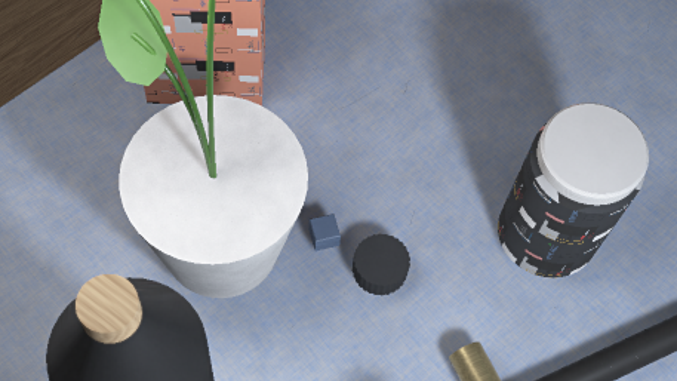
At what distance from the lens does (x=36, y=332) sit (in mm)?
820

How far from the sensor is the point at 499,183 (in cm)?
89.9

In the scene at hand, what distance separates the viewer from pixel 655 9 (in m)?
0.984

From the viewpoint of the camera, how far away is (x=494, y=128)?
922mm

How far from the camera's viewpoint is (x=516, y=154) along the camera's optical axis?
91.2 cm

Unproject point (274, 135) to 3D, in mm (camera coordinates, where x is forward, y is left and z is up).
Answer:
(771, 46, 39)

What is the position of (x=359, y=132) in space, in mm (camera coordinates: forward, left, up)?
(913, -17, 49)

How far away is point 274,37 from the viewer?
0.950 m

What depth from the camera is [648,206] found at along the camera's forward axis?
35.32 inches

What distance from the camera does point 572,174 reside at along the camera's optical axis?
2.428 feet

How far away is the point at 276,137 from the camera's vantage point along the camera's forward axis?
0.771 meters
